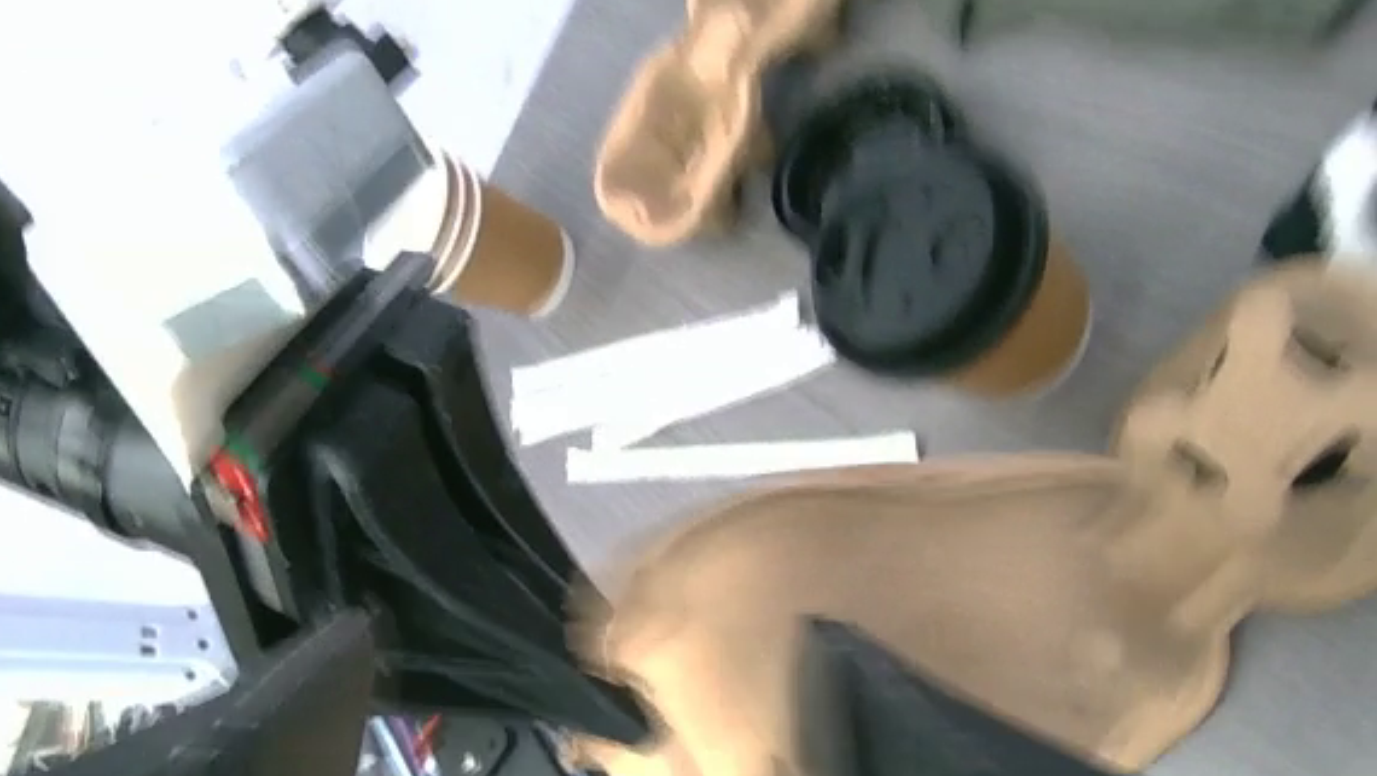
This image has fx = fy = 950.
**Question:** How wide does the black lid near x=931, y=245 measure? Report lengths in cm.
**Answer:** 8.1 cm

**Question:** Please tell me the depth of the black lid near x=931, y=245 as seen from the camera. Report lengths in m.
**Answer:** 0.328 m

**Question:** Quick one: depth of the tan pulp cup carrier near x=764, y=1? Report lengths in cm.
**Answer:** 48.2 cm

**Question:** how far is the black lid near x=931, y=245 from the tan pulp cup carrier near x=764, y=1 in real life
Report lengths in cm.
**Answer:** 23.2 cm

